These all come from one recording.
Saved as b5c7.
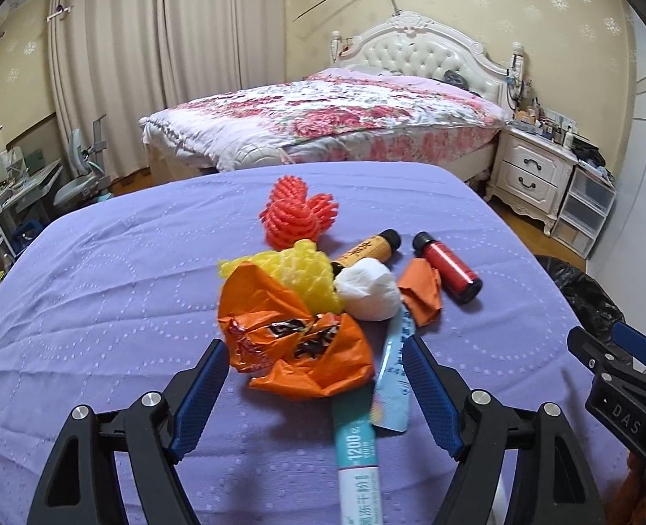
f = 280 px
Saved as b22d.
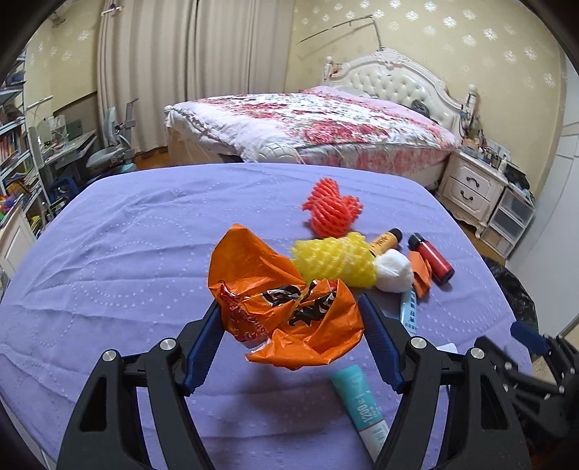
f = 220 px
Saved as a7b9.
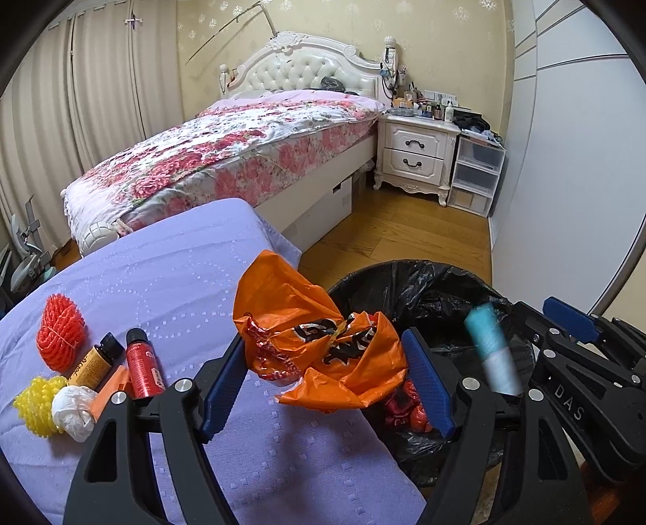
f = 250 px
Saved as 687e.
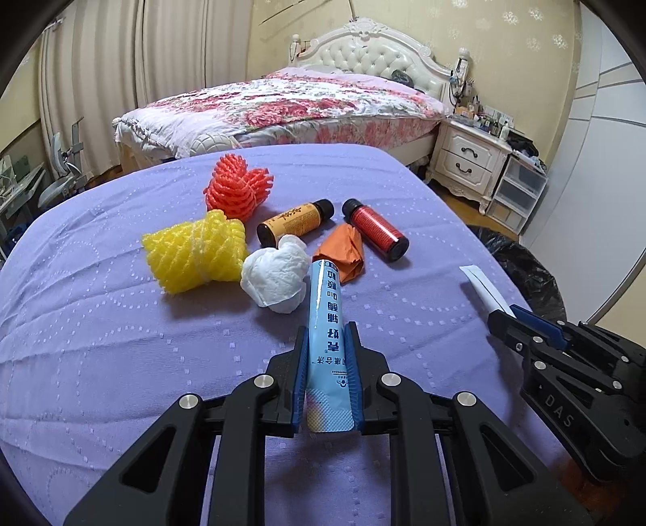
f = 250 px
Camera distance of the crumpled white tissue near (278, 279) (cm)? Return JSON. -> {"answer_cm": 13.5}
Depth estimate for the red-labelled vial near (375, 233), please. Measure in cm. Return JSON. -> {"answer_cm": 19.8}
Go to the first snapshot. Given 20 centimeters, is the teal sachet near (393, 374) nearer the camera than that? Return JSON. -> {"answer": true}
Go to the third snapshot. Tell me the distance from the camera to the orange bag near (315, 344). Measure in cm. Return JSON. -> {"answer_cm": 9.8}
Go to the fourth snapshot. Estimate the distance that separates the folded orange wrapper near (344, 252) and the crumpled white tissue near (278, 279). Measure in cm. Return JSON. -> {"answer_cm": 6.1}
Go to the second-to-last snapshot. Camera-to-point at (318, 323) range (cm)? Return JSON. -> {"answer_cm": 10.4}
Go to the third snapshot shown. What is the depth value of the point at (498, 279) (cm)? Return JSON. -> {"answer_cm": 93.8}
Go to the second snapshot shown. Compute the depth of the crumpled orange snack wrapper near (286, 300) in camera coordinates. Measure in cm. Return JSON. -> {"answer_cm": 10.2}
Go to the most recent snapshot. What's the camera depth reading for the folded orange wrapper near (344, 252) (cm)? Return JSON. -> {"answer_cm": 17.9}
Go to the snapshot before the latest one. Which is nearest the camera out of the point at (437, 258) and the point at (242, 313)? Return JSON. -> {"answer": "point at (242, 313)"}
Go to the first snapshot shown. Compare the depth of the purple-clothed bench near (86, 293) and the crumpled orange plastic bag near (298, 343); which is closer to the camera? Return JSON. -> {"answer": "crumpled orange plastic bag"}
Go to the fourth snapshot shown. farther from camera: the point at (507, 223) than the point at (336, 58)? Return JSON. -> {"answer": false}
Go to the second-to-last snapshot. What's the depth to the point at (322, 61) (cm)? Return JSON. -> {"answer_cm": 150.6}
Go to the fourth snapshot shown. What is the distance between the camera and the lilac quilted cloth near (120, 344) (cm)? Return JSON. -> {"answer_cm": 12.3}
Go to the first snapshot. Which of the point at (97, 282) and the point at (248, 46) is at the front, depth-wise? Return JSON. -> {"answer": "point at (97, 282)"}
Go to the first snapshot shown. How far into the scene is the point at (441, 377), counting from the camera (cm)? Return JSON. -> {"answer_cm": 8.1}
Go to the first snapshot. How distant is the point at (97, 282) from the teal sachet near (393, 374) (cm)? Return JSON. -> {"answer_cm": 28.6}
